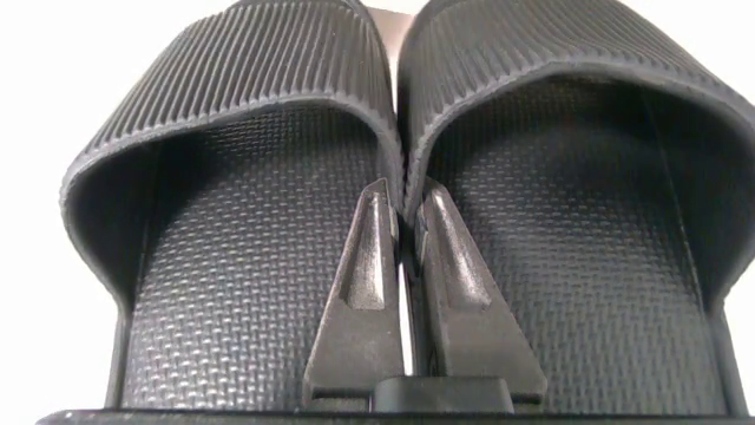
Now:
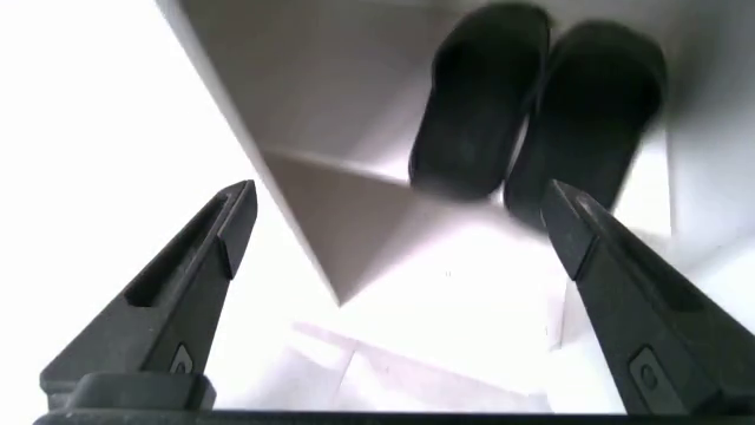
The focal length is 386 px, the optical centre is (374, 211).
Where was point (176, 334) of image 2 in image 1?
on the gripper
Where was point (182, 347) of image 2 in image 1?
on the gripper
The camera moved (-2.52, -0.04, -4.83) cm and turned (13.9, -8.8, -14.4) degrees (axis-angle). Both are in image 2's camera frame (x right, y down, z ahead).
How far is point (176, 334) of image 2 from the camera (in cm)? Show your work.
In image 1: it moves with the camera, so can't triangulate
Estimated depth ≈ 7.3 cm
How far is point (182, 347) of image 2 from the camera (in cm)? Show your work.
In image 1: it moves with the camera, so can't triangulate
Estimated depth ≈ 7.6 cm
